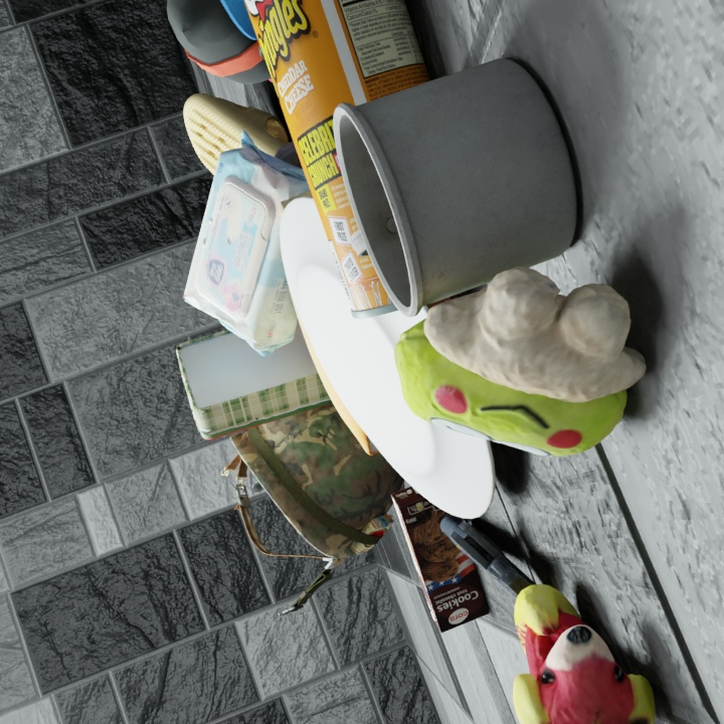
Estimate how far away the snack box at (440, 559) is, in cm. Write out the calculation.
Endpoints: (407, 486), (459, 625)
Physical span ≈ 14.2 cm
Span in pixels = sqrt((459 - 407)^2 + (625 - 486)^2) = 148 px
Focal length ≈ 920 px
Distance from the camera = focal length * physical span / span in pixels = 920 * 14.2 / 148 = 88.3 cm
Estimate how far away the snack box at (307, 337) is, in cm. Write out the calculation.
Endpoints: (280, 204), (366, 454)
Physical span ≈ 22.6 cm
Span in pixels = sqrt((366 - 280)^2 + (454 - 204)^2) = 264 px
Distance from the camera = focal length * physical span / span in pixels = 920 * 22.6 / 264 = 78.8 cm
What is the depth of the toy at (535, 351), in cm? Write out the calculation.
Endpoints: (394, 360), (643, 360)
Physical span ≈ 9.3 cm
Span in pixels = 643 - 394 = 249 px
Distance from the camera = focal length * physical span / span in pixels = 920 * 9.3 / 249 = 34.4 cm
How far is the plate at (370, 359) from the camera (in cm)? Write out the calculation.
Endpoints: (293, 199), (465, 519)
Physical span ≈ 24.3 cm
Span in pixels = sqrt((465 - 293)^2 + (519 - 199)^2) = 363 px
Distance from the camera = focal length * physical span / span in pixels = 920 * 24.3 / 363 = 61.6 cm
